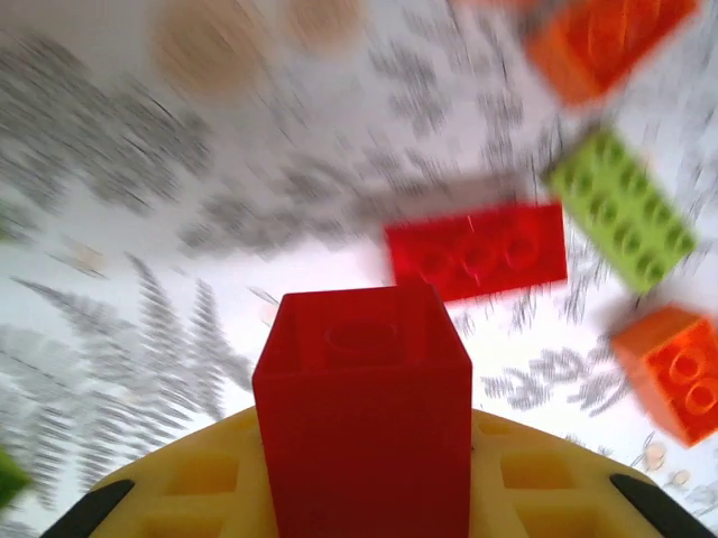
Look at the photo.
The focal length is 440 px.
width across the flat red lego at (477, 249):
1.2 inches
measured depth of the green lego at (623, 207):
6.6 inches
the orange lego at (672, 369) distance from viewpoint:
6.7 inches
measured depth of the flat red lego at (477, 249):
6.1 inches
